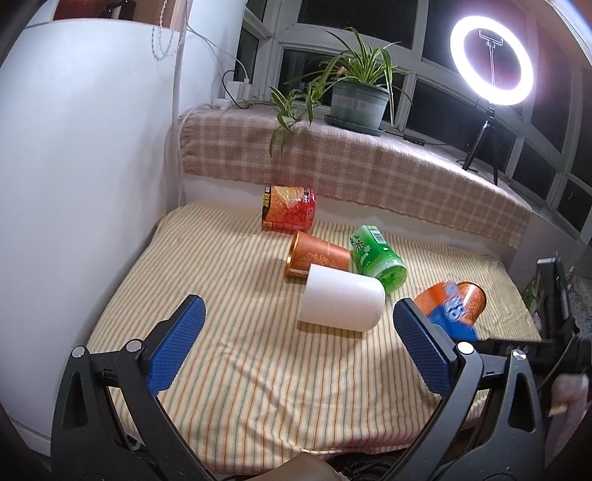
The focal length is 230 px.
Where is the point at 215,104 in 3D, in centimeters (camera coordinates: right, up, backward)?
(-21.3, 34.1, -50.3)

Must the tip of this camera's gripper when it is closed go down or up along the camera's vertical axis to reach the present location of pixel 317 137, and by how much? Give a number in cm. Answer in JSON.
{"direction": "up", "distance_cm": 21.5}

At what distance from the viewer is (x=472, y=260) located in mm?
454

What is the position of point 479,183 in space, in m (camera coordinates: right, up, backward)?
(0.418, 0.115, -0.387)

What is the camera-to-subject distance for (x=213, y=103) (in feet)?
1.672

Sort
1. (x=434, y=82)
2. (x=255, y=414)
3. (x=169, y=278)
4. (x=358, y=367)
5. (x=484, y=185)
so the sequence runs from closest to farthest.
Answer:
(x=255, y=414)
(x=358, y=367)
(x=169, y=278)
(x=484, y=185)
(x=434, y=82)

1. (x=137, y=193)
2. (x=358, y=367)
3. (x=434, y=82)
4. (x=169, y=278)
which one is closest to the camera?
(x=358, y=367)

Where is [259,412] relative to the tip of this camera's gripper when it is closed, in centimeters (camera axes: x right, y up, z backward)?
(-3.8, -14.5, -4.5)

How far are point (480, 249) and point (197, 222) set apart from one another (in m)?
0.716

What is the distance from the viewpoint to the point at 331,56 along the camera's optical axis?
874 millimetres

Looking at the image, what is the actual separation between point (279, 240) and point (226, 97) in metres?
0.449

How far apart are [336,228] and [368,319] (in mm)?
263

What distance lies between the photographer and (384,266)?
1.014 ft

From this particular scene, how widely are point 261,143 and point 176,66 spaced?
263mm

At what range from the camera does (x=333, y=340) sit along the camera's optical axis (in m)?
0.263

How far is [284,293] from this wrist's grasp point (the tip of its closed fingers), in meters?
0.194

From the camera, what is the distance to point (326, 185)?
1.457 ft

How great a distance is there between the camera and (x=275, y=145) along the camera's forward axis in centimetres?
41.2

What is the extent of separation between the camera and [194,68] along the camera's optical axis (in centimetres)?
38.0

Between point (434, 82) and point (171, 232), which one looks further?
point (434, 82)

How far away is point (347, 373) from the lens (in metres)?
0.226

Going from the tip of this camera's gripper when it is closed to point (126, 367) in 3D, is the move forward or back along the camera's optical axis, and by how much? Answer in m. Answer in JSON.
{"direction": "back", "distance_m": 0.081}

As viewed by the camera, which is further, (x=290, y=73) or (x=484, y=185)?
(x=290, y=73)

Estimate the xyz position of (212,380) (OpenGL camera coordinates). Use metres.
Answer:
(-0.090, -0.157, -0.195)

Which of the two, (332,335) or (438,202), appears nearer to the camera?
(332,335)

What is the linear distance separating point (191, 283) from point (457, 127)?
142.1 cm

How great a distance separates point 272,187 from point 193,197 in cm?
21.2
